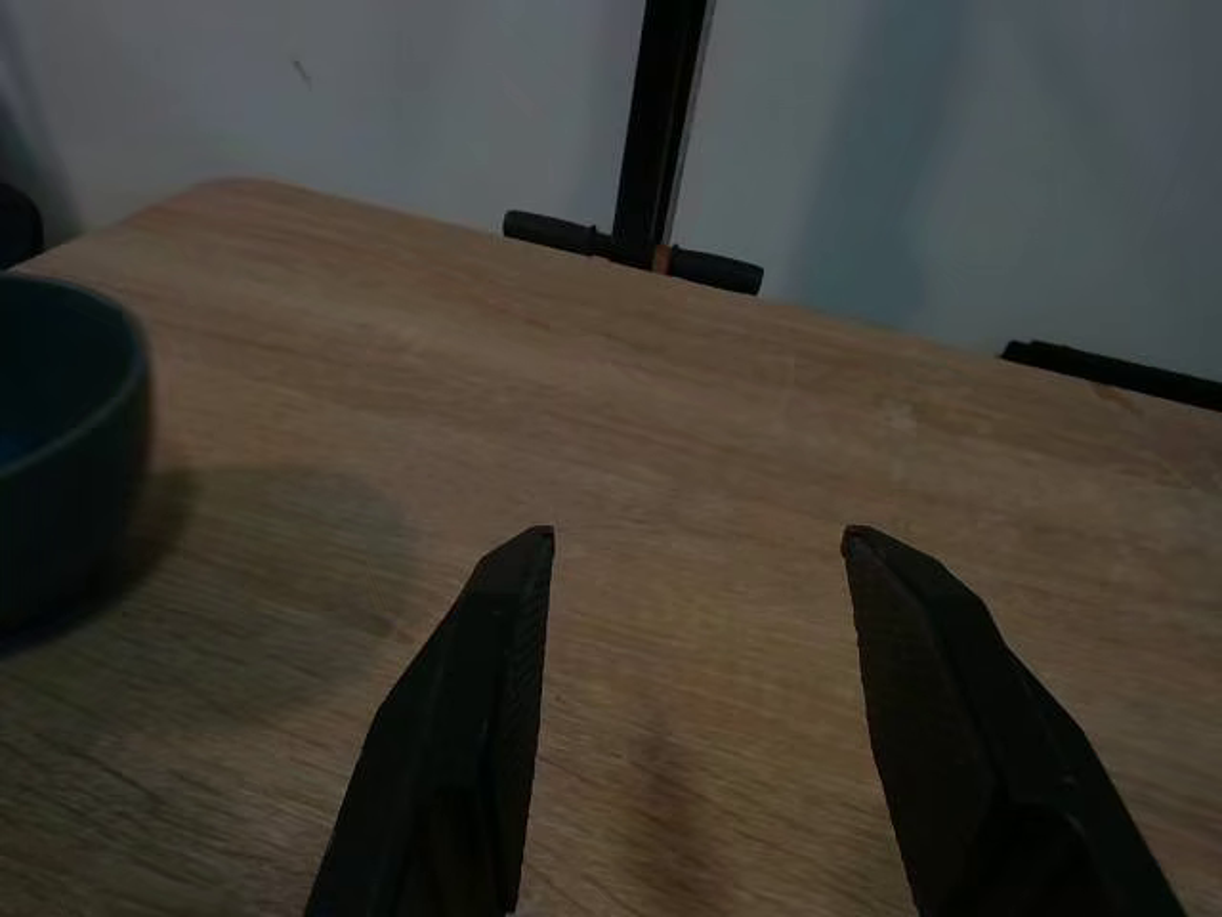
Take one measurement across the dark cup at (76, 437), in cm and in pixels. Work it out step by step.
Actual span: about 8.1 cm
Opposite edges: (76, 287), (76, 595)
Apparent span = 595 - 287 = 308 px
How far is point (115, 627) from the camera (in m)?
0.190
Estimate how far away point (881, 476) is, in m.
0.291
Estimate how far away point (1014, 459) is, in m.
0.314
